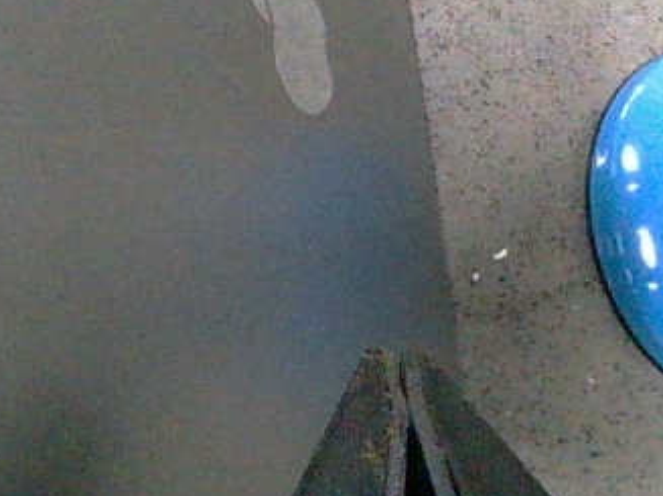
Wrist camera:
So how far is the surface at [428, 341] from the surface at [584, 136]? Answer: ~0.107 metres
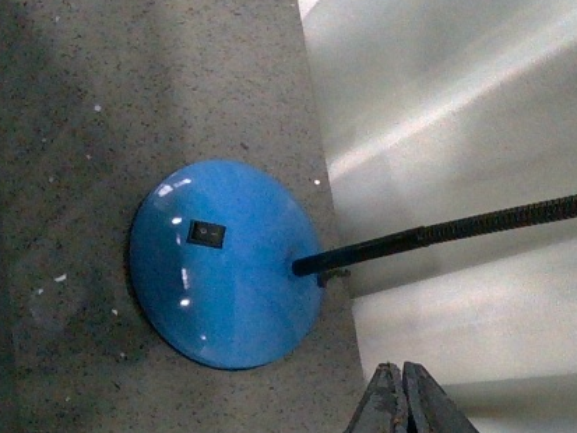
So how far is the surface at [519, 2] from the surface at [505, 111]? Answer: ~0.110 metres
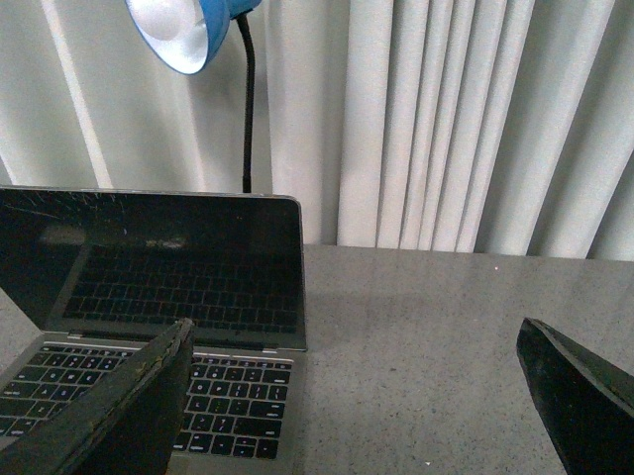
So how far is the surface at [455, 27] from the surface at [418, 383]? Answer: ~0.396 metres
